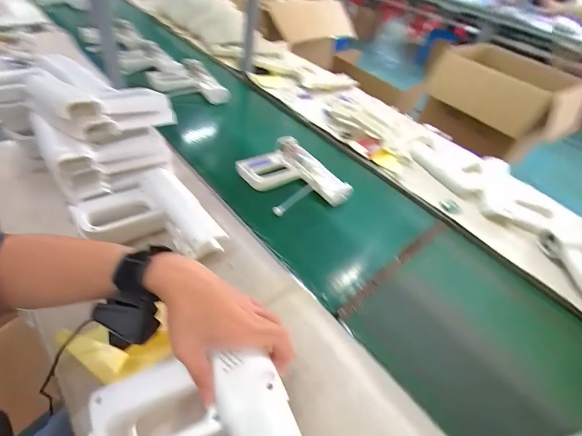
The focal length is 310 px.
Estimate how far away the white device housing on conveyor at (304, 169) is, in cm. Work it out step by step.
Opposite edges: (235, 162), (353, 190)
Physical span ≈ 28.2 cm
Span in the image = √((353 - 235)² + (190 - 162)²) = 121 px
Depth = focal length × physical span / span in the image = 310 × 28.2 / 121 = 72.2 cm
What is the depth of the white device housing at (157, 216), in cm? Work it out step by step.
Opposite edges: (68, 206), (228, 237)
Physical span ≈ 27.7 cm
Span in the image = √((228 - 68)² + (237 - 206)²) = 163 px
Depth = focal length × physical span / span in the image = 310 × 27.7 / 163 = 52.7 cm
